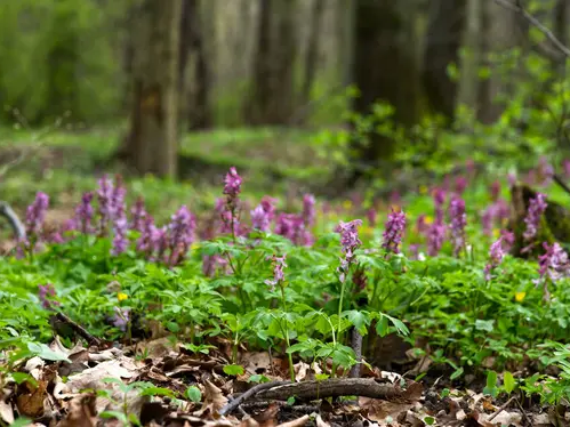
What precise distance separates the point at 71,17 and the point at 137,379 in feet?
71.3

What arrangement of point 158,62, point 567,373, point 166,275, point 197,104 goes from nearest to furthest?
point 567,373
point 166,275
point 158,62
point 197,104

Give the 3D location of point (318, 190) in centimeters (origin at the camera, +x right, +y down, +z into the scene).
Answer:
(58, -41, 1155)

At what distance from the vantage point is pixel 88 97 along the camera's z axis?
2428 centimetres

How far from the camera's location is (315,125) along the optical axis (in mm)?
26343

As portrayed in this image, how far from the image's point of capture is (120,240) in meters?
4.09

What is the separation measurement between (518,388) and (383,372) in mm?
634

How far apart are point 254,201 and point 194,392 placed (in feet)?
25.3

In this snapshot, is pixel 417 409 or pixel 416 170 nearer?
pixel 417 409

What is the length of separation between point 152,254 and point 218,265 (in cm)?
55

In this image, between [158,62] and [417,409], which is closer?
[417,409]

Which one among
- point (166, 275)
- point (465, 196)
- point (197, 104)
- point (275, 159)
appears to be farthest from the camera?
point (197, 104)

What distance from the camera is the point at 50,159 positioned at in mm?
14398

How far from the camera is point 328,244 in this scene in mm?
3590

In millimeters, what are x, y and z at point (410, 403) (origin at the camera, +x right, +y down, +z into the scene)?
(543, 822, 2841)

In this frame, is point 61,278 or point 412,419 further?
point 61,278

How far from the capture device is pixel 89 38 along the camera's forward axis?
22.9m

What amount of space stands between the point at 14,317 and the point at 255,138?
53.6ft

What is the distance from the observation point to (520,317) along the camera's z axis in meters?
3.28

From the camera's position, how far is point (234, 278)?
3.20 m

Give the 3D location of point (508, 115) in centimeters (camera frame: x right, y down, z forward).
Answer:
(271, -118, 793)

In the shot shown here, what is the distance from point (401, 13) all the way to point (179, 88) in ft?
34.7

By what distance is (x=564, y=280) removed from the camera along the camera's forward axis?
3.51m
